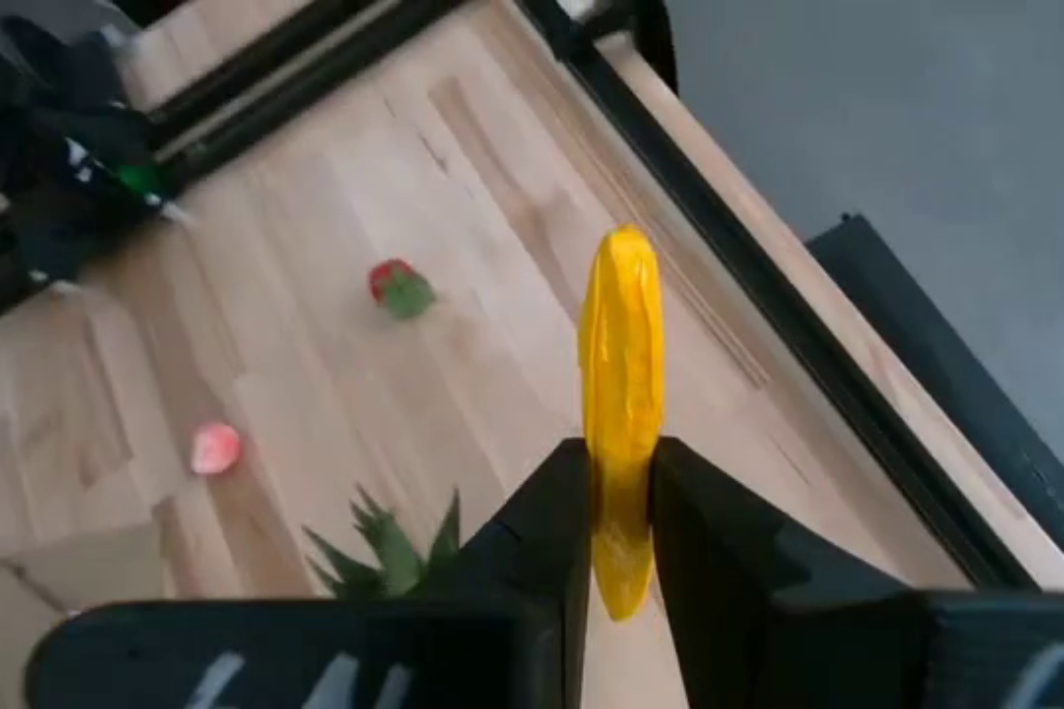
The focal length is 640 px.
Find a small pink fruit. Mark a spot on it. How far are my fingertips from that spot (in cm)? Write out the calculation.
Where the fingertips would meet: at (629, 465), depth ≈ 10.9 cm
Small pink fruit: at (219, 444), depth ≈ 41.0 cm
Ahead = object depth - fingertip depth = 41.0 - 10.9 = 30.1 cm
Right of the fingertips ≈ -23.5 cm
Down from the fingertips ≈ 3.8 cm
Total distance = √(ahead² + right² + down²) = √(30.1² + (-23.5)² + 3.8²) = 38.4 cm
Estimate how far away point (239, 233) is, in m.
0.482
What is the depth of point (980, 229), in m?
1.302
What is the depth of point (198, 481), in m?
0.428
